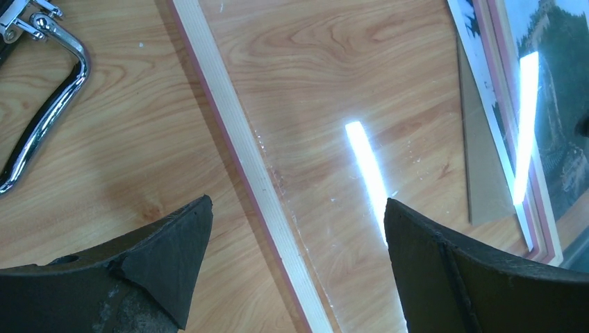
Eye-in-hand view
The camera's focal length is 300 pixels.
The gripper needs to line up with the metal clip; what side-to-side move does that take? Tell me briefly.

Estimate: 5.2 inches left.

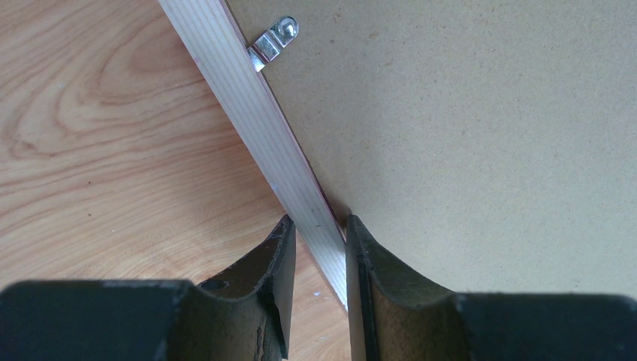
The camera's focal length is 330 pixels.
The gripper needs to line up with the small metal clip; what side-to-side move does that take? Tell me briefly.

Estimate: 0.6 inches left.

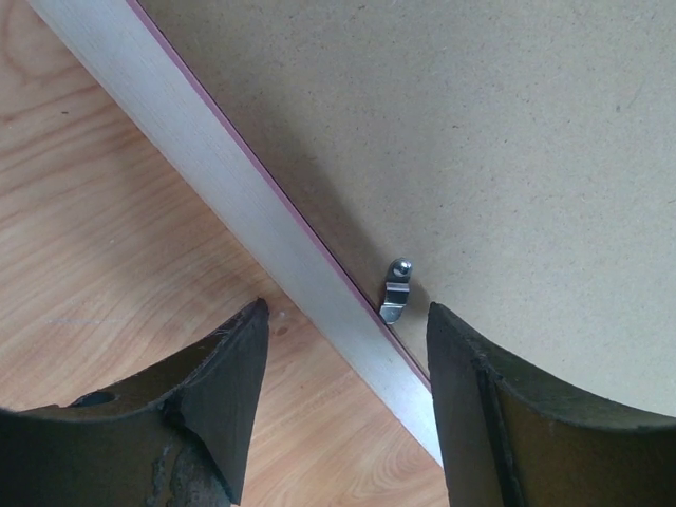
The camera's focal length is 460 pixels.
The gripper needs to line up with the small metal clip seen at 399,268; what side-to-side move does that take? Tell me briefly.

Estimate: 0.7 inches right.

